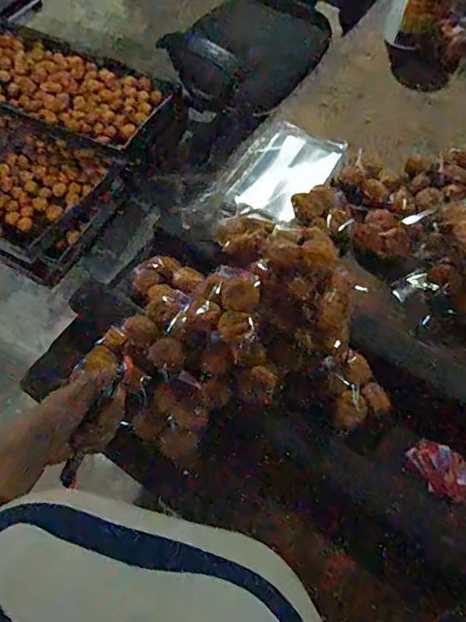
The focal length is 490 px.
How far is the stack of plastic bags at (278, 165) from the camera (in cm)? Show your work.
Edge pixels: (292, 123), (238, 207)
Real span ≈ 16.8 cm
Span in pixels = √((292 - 238)² + (207 - 123)²) = 100 px
Distance from the camera = focal length · real span / span in pixels = 490 · 16.8 / 100 = 82.3 cm
